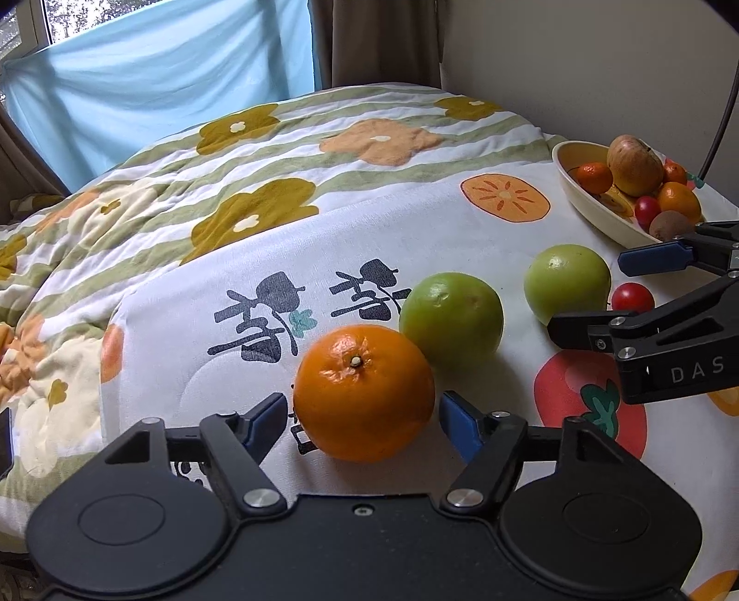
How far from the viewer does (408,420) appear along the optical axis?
12.9cm

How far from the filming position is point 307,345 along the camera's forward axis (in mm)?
192

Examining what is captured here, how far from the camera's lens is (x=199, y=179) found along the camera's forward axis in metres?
0.72

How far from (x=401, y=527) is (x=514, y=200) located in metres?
0.29

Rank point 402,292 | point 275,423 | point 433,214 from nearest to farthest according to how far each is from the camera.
1. point 275,423
2. point 402,292
3. point 433,214

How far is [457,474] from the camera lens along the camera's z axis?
0.14 metres

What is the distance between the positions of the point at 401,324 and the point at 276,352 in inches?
2.94

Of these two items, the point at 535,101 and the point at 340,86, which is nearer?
the point at 535,101

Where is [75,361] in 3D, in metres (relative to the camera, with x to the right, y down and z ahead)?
(-0.465, 0.066, 0.410)

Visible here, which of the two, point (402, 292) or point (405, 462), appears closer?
point (405, 462)

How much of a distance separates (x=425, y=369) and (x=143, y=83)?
1.47 meters

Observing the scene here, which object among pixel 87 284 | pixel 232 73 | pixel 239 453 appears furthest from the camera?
pixel 232 73

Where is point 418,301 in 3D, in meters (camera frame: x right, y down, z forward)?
(0.025, -0.009, 0.155)

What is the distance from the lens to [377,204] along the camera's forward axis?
276 mm

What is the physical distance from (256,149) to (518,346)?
0.82 meters

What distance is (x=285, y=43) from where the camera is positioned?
41.28 inches

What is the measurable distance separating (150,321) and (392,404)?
0.18 m

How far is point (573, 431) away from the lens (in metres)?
0.08

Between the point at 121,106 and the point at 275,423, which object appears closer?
the point at 275,423

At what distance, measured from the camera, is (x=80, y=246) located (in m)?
0.59

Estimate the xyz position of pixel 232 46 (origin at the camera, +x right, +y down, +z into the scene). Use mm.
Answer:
(-516, -1077, 957)

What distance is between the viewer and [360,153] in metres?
0.70

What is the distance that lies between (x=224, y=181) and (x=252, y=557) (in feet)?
2.60
